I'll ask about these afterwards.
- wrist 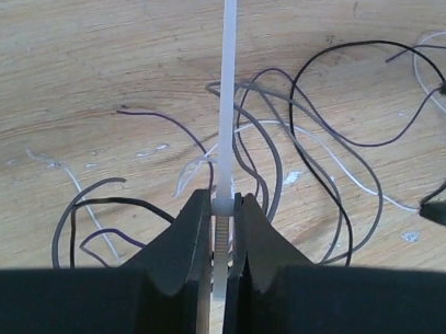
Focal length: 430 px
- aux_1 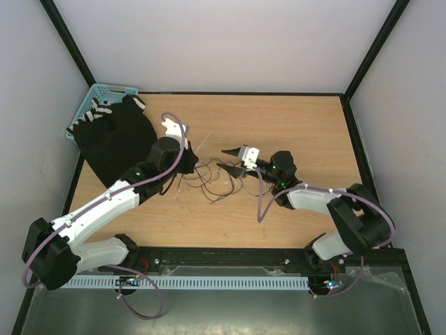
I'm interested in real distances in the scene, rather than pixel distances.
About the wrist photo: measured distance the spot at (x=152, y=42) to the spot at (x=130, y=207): 13.1 cm.
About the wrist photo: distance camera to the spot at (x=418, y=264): 36.2 cm.
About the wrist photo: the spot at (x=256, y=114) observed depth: 34.8 cm.
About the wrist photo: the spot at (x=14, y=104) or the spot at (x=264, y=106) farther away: The spot at (x=264, y=106).
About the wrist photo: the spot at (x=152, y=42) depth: 33.5 cm.
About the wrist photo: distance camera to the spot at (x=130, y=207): 31.3 cm.
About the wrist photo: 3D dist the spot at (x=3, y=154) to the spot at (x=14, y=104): 3.7 cm.
